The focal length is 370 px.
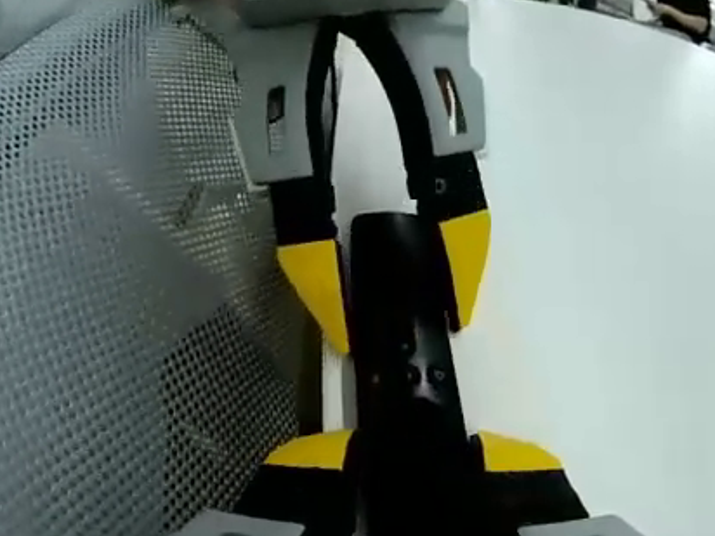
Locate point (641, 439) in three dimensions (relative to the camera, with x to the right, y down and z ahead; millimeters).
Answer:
(113, 74, 105)

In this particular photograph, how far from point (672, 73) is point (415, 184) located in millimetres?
565

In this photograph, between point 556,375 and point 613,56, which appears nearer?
point 556,375

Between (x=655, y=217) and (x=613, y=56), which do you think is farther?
(x=613, y=56)

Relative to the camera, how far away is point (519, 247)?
0.174m

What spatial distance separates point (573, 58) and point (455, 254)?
409 millimetres

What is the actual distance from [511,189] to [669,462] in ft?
0.565

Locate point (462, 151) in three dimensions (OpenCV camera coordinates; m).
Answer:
(0.036, -0.041, 0.119)

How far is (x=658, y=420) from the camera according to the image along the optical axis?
0.108 meters

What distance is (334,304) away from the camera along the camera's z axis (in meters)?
0.127

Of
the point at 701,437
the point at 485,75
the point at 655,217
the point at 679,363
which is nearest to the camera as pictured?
the point at 701,437

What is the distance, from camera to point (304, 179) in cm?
11.9

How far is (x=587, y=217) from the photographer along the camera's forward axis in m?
0.181

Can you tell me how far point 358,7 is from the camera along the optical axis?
0.100 m

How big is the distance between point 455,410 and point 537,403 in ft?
0.133

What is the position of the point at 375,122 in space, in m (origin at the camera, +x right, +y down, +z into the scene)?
(0.011, -0.108, 0.258)

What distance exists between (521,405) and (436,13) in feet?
0.500

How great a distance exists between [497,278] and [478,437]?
8.8cm

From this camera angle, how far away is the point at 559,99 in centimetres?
27.0

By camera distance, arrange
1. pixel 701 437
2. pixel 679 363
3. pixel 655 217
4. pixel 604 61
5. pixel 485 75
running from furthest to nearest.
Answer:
pixel 604 61 > pixel 485 75 > pixel 655 217 > pixel 679 363 > pixel 701 437

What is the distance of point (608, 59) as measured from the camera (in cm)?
35.1

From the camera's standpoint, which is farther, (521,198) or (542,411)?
(521,198)

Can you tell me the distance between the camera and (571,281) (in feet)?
0.515
